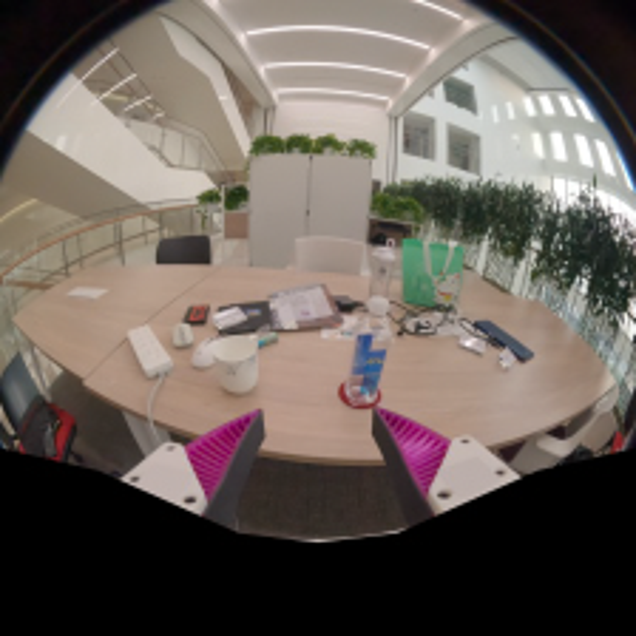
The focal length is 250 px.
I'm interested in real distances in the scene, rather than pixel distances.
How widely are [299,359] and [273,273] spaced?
0.712m

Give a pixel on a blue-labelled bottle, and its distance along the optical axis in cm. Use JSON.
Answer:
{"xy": [367, 359], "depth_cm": 41.5}

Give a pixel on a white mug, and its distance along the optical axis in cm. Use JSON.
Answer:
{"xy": [237, 364], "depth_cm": 41.5}

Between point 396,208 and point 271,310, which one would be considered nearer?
point 271,310

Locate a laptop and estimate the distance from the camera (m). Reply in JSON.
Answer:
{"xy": [302, 308], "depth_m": 0.814}

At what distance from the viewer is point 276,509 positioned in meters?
0.833

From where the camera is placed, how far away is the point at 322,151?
2772 mm

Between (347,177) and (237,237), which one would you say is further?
(237,237)

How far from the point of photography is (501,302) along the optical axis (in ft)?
3.766

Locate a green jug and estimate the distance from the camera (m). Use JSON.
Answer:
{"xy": [427, 273], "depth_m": 0.879}

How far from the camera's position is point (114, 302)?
79.3cm

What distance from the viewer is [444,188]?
370.0 cm

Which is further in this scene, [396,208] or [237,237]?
[237,237]

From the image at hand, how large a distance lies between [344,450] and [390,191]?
6094 millimetres

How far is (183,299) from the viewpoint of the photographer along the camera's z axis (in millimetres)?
862

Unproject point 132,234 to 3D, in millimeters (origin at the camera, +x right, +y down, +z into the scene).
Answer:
(-3337, -1466, 3260)

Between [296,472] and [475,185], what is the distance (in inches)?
168.44

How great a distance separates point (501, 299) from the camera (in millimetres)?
1209

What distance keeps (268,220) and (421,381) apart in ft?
10.135

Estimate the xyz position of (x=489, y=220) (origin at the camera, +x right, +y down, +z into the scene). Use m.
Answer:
(2.469, -1.401, 2.750)

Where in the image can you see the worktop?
(86, 322)

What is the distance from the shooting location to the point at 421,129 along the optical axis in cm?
505.3
